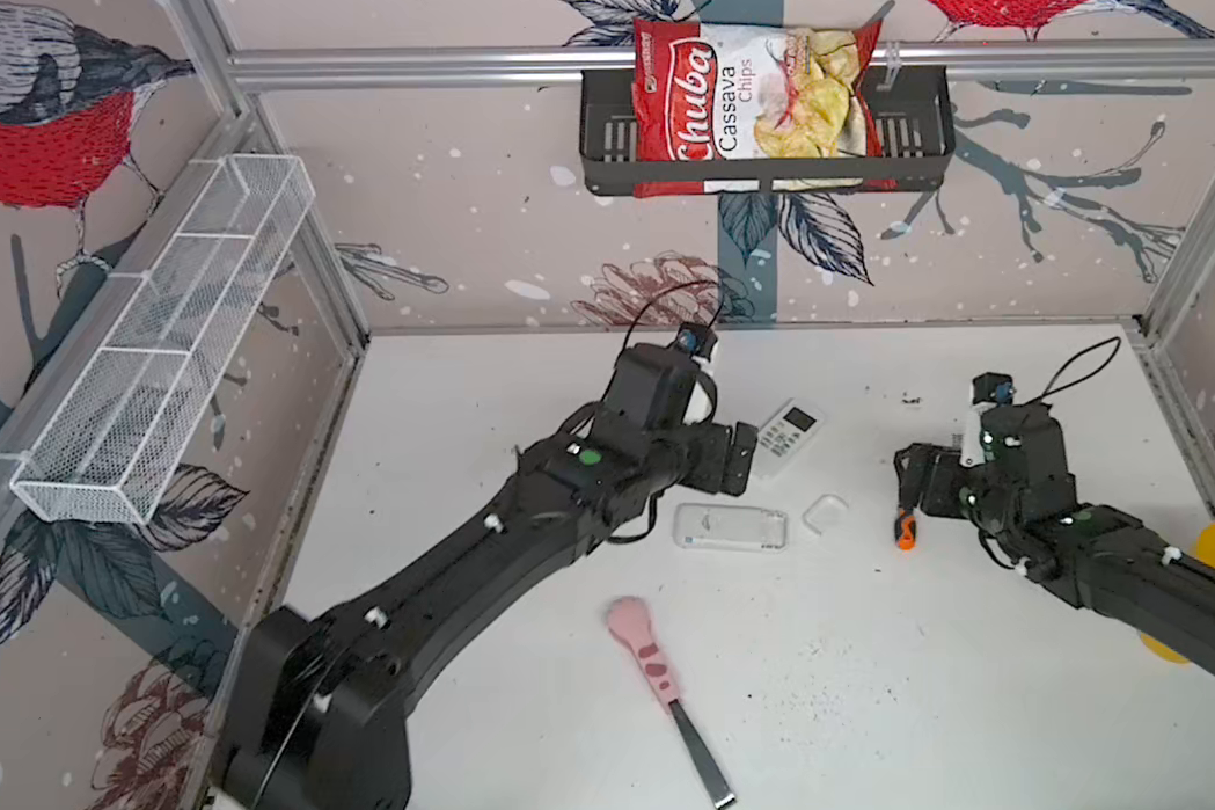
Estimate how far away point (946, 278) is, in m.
1.23
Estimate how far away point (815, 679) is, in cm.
89.9
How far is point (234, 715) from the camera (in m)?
0.46
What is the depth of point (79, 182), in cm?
76.3
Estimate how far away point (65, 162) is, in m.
0.75
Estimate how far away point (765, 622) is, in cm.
94.6
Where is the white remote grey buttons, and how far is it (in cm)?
(697, 526), 100.6 cm
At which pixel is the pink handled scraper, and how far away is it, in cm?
(629, 617), 93.0 cm
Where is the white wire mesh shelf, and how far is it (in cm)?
(160, 331), 80.3 cm
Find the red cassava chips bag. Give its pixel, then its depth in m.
(716, 106), 0.887 m
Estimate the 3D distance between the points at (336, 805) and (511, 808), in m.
0.45
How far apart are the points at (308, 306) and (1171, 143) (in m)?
1.16
